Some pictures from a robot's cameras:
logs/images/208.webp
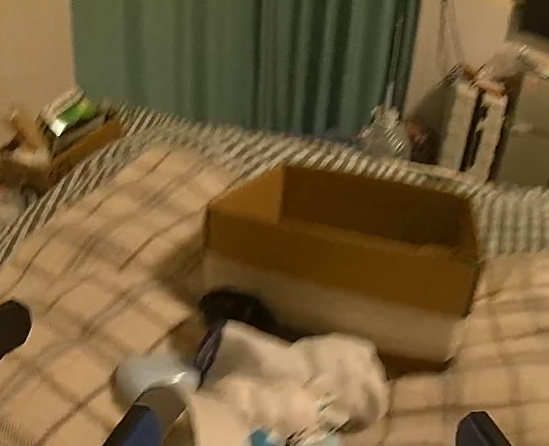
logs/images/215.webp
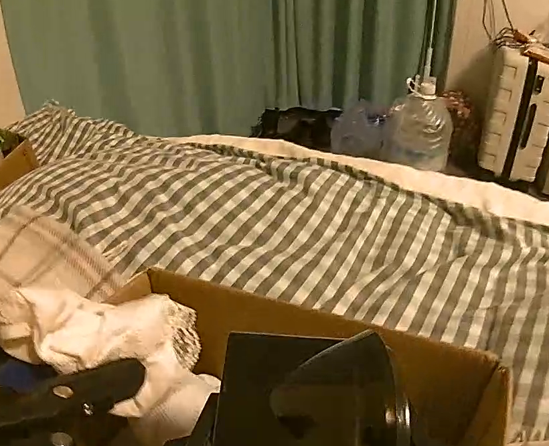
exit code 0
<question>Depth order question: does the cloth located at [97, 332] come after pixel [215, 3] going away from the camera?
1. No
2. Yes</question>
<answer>1</answer>
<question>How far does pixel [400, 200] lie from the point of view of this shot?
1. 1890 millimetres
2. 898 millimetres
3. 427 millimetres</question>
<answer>3</answer>
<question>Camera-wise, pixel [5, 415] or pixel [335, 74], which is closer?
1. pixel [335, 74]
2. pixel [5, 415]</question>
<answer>2</answer>
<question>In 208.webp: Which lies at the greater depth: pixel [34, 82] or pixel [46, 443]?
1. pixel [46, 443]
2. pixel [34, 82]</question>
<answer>2</answer>
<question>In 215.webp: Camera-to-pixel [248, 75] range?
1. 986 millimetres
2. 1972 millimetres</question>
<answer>2</answer>
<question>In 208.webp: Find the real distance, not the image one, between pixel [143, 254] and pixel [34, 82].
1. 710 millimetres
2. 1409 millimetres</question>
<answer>1</answer>
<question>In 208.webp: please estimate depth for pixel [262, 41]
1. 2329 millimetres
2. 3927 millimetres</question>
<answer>1</answer>
